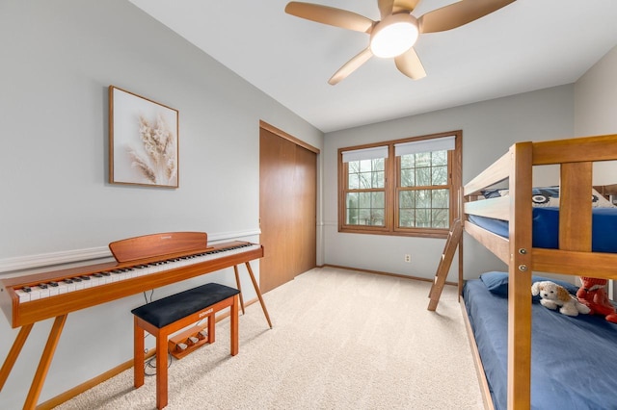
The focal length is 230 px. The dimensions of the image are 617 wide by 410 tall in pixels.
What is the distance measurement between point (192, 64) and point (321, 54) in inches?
44.1

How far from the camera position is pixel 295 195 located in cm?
346

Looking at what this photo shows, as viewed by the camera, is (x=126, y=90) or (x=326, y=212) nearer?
(x=126, y=90)

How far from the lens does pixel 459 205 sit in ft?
7.93

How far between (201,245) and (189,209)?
39 cm

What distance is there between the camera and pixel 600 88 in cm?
212

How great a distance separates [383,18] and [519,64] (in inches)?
70.3

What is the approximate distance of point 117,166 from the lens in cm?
145

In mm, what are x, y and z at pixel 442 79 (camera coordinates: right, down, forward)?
(1428, -1336, 2391)

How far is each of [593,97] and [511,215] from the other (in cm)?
269

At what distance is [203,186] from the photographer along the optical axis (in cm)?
204

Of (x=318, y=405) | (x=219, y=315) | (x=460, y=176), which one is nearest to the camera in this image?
(x=318, y=405)

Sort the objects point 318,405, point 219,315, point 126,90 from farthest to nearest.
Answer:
point 219,315
point 126,90
point 318,405

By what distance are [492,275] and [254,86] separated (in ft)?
10.1

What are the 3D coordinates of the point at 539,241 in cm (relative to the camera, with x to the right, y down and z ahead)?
(83, 13, 81)

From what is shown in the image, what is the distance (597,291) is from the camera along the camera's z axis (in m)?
1.52

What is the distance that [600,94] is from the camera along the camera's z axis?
212cm

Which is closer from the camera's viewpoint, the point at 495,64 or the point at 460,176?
the point at 495,64

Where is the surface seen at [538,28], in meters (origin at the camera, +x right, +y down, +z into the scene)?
(1.73, -1.33, 1.70)

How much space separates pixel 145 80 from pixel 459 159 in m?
3.53

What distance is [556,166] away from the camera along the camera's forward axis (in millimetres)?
2652

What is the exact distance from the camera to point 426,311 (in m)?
2.33
